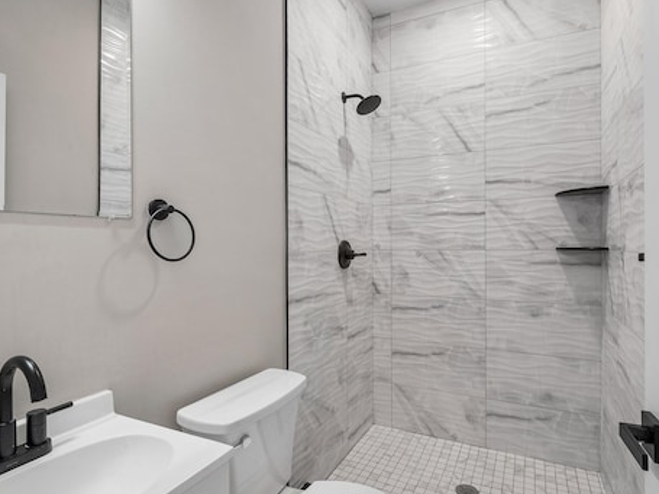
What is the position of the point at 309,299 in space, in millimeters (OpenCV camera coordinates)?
(-85, 242, 1789)

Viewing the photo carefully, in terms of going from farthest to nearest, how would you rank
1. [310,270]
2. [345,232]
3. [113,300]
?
[345,232] → [310,270] → [113,300]

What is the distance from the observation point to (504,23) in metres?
2.07

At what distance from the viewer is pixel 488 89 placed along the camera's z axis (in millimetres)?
2112

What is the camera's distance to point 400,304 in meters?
2.39

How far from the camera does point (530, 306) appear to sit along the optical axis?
2015mm

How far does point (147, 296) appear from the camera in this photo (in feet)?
3.60

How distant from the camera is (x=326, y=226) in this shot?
1945 millimetres

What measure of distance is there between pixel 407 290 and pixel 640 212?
4.42 feet

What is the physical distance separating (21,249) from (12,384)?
0.27m

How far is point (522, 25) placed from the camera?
202 centimetres

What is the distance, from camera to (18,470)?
774mm

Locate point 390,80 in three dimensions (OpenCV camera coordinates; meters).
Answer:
(0.40, -1.07, 2.42)

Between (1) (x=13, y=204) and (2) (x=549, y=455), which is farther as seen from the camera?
(2) (x=549, y=455)

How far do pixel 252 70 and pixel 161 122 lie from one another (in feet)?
1.66

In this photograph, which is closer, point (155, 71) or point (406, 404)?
point (155, 71)

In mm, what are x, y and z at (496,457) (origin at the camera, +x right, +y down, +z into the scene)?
(941, 1175, 2073)

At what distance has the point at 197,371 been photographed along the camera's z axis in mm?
1236

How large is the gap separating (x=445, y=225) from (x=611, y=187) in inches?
33.6

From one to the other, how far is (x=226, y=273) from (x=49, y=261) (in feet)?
1.75

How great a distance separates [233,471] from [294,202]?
3.37ft

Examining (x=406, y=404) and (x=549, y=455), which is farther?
(x=406, y=404)

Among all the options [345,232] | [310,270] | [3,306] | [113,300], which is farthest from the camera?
[345,232]
